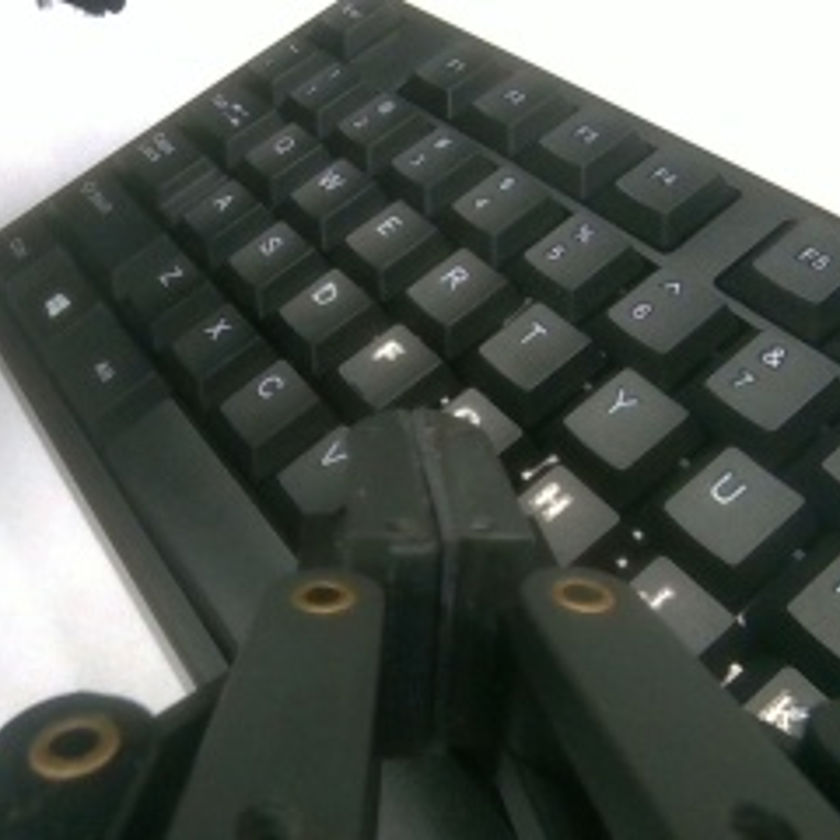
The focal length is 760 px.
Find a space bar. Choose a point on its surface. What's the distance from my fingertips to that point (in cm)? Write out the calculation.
Where the fingertips would meet: at (402, 464), depth ≈ 11.2 cm
Space bar: at (225, 554), depth ≈ 11.9 cm
Forward = object depth - fingertip depth = 11.9 - 11.2 = 0.7 cm
Right of the fingertips ≈ -2.7 cm
Down from the fingertips ≈ 1.5 cm
Straight-line distance = √(forward² + right² + down²) = √(0.7² + (-2.7)² + 1.5²) = 3.2 cm
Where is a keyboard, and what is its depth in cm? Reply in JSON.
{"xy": [397, 232], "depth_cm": 14.3}
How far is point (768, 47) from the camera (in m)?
0.180
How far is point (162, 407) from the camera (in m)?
0.137
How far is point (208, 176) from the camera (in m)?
0.167
